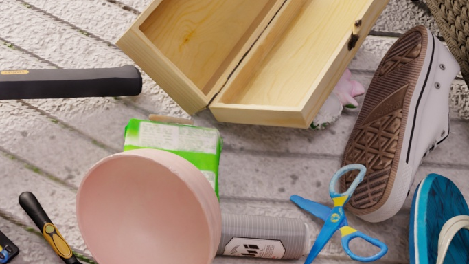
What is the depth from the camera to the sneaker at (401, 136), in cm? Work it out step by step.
Edge pixels: (440, 40), (359, 218)
Real size across the line of sight ≈ 22.3 cm
Apparent size = √((440 − 359)² + (218 − 40)²) = 196 px
Focal length ≈ 630 px
Distance from the camera = focal length × real size / apparent size = 630 × 22.3 / 196 = 71.7 cm
